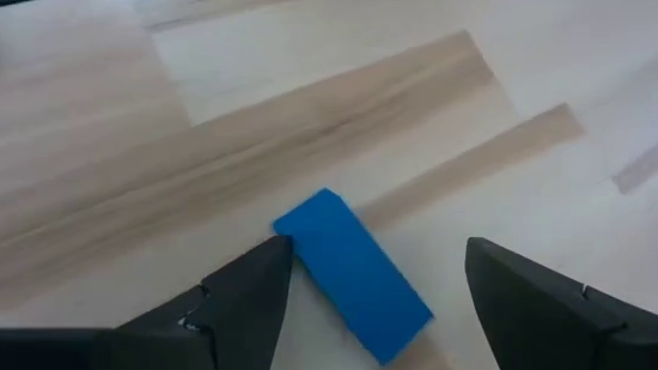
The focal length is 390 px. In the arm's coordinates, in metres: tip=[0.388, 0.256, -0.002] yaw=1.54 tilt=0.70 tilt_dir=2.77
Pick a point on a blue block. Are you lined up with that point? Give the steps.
Blue block: pixel (353, 273)
Going straight down, the gripper lands at: (371, 253)
Offset right in the picture ~ -0.006 m
Offset up in the picture ~ -0.006 m
Picture right, in the arm's axes = (cos(yaw), sin(yaw)) = (cos(1.54), sin(1.54)) = (0.031, 1.000)
Picture up, in the arm's axes = (-sin(yaw), cos(yaw)) = (-1.000, 0.031)
Move = offset right * picture right + offset up * picture up = -0.006 * (0.031, 1.000) + (-0.006) * (-1.000, 0.031) = (0.006, -0.006) m
New position = tip + move = (0.388, 0.256) + (0.006, -0.006) = (0.394, 0.250) m
Distance to move = sqrt(0.006**2 + (-0.006)**2) = 0.008 m
Lined up (within 0.02 m)? 0.008 < 0.02, so yes
